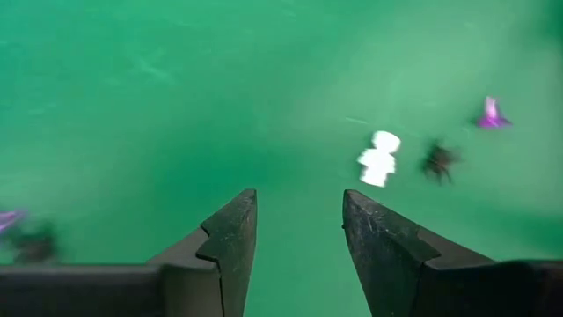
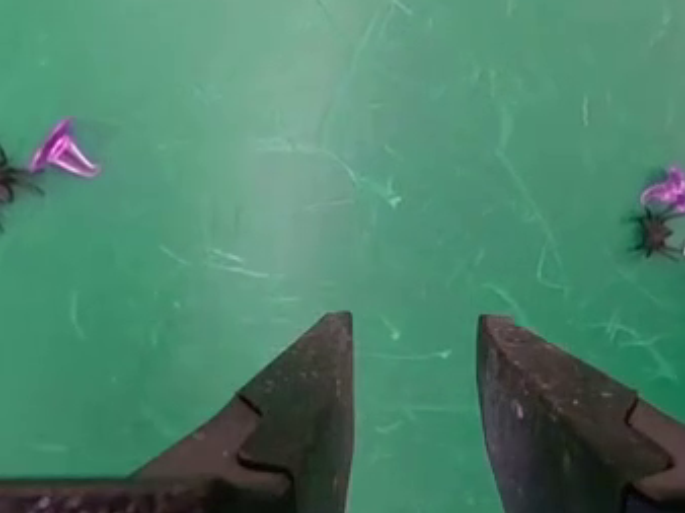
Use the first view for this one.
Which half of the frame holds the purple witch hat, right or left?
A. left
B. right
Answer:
B
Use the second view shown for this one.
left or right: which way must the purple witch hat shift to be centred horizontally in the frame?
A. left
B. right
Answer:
B
